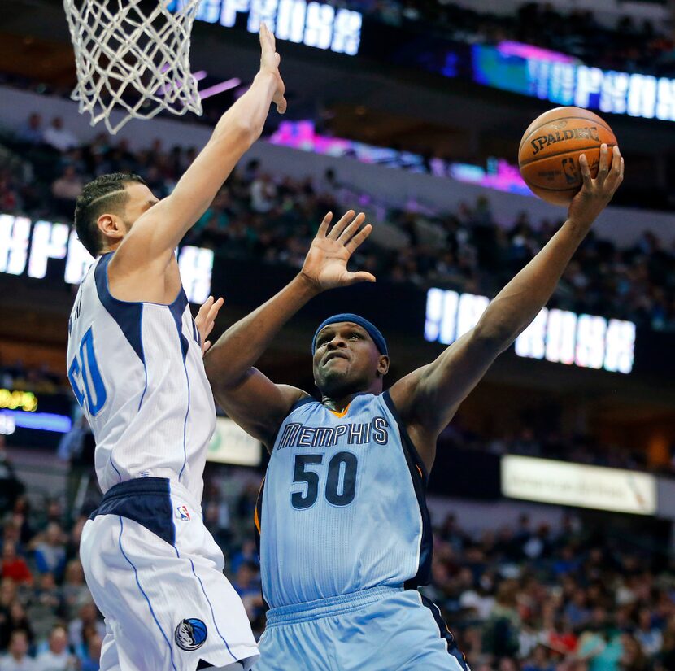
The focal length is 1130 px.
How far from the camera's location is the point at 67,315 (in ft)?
66.3

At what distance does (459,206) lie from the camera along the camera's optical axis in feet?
82.6

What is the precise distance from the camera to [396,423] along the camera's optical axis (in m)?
4.69

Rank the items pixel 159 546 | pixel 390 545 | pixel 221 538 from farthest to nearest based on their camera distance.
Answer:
pixel 221 538 → pixel 390 545 → pixel 159 546

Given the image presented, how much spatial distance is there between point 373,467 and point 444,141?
2539 centimetres

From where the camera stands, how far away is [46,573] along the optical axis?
12.2m

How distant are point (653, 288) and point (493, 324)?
20.4 meters

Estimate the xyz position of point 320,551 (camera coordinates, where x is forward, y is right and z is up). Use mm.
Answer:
(4406, -65, -844)

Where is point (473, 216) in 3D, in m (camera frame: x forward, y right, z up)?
(24.80, 2.99, 2.61)

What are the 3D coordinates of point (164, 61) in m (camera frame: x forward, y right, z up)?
(5.60, -0.86, 1.36)

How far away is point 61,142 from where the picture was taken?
65.6ft

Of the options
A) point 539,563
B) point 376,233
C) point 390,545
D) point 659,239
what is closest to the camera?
point 390,545

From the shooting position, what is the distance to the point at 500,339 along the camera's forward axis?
14.6ft

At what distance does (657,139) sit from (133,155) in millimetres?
13897

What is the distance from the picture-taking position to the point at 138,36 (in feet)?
18.3

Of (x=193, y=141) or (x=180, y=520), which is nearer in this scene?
(x=180, y=520)

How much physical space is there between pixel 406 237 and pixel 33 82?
8.85 metres

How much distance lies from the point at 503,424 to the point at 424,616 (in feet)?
78.7

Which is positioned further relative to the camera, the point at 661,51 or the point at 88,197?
the point at 661,51

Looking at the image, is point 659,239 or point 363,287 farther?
point 659,239

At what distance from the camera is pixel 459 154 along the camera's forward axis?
29.1 meters

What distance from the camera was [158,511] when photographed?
11.2ft

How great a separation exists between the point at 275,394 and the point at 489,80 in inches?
865
